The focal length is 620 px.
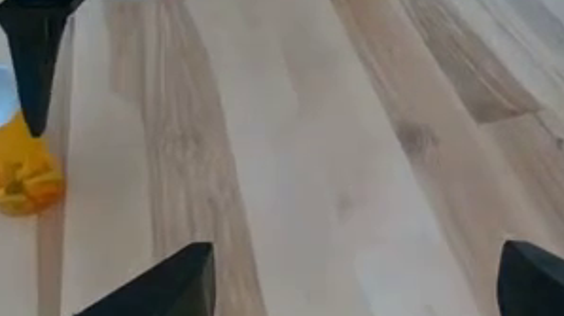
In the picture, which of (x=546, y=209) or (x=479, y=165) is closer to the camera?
(x=546, y=209)

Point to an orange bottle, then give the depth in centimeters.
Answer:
(2, 152), 29.3 centimeters

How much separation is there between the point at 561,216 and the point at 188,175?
187 mm

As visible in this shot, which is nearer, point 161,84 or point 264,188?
point 264,188

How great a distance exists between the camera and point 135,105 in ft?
1.221

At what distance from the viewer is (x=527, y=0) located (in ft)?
1.314

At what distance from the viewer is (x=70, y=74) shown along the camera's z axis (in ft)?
1.315

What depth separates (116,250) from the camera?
0.978 ft

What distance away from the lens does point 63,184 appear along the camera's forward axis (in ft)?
1.084

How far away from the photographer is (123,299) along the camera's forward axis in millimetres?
80

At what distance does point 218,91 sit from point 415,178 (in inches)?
5.26

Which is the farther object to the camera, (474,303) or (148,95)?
(148,95)

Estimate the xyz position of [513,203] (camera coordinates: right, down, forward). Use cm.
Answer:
(11.2, 2.2, 29.0)

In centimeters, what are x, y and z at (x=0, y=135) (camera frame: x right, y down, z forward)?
(-12.9, -1.0, 28.5)

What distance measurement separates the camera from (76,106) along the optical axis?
1.237ft

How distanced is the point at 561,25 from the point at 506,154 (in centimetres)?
12.1

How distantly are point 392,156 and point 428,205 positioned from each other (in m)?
0.036

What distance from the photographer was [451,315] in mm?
254
